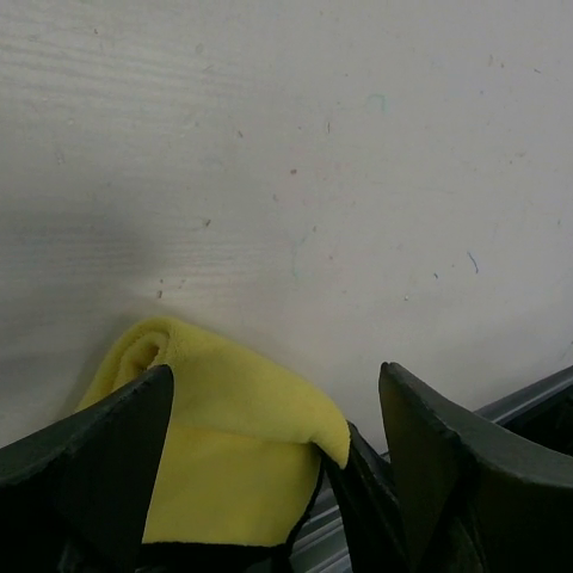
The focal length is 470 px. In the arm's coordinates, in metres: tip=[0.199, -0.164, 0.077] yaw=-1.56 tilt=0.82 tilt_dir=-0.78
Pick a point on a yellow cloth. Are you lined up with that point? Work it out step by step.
Yellow cloth: at (238, 474)
Spot straight below the gripper: (183, 307)
Error right in the picture ≈ 0.015 m
Error up in the picture ≈ -0.084 m
Picture right, in the arm's axes = (cos(yaw), sin(yaw)) = (cos(-1.56), sin(-1.56)) = (0.011, -1.000)
Picture up, in the arm's axes = (-sin(yaw), cos(yaw)) = (1.000, 0.011)
Move = error right × picture right + error up × picture up = 0.015 × (0.011, -1.000) + (-0.084) × (1.000, 0.011) = (-0.084, -0.016) m
Goal = tip + move = (0.199, -0.164) + (-0.084, -0.016) = (0.115, -0.180) m
Length of the move = √((-0.084)² + (-0.016)²) = 0.086 m
Lined up (within 0.02 m)? 0.086 ≥ 0.02, so no
